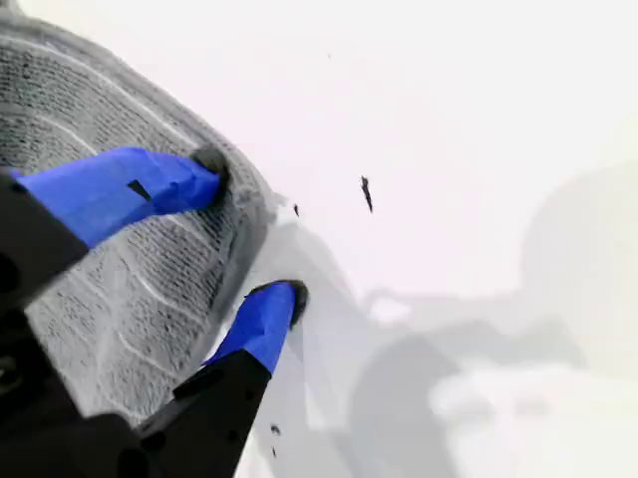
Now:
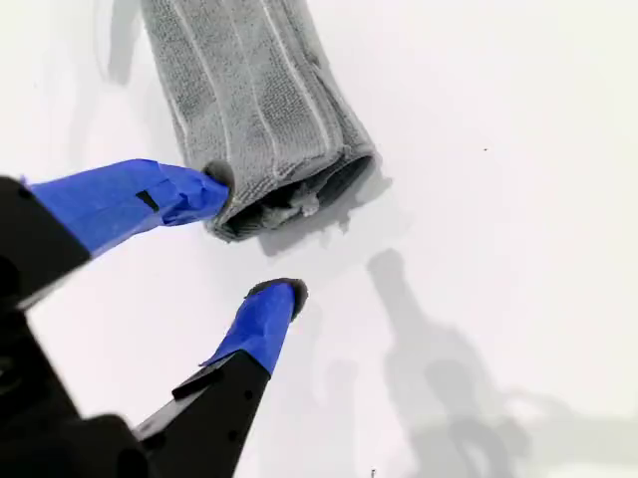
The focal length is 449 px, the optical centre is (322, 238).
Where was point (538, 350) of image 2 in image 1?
out of view
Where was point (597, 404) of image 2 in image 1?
out of view
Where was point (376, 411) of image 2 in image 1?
out of view
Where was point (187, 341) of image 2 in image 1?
out of view
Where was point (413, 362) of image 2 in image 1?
out of view
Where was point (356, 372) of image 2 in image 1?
out of view
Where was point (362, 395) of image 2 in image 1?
out of view
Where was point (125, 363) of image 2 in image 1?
out of view
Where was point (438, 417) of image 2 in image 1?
out of view
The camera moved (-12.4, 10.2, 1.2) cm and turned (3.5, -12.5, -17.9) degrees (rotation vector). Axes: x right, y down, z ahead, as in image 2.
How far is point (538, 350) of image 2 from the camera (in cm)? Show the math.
Match in image 1: out of view, so can't triangulate
Depth by eye ~ 17.3 cm
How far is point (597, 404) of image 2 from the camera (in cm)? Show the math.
Match in image 1: out of view, so can't triangulate
Depth by eye ~ 16.0 cm
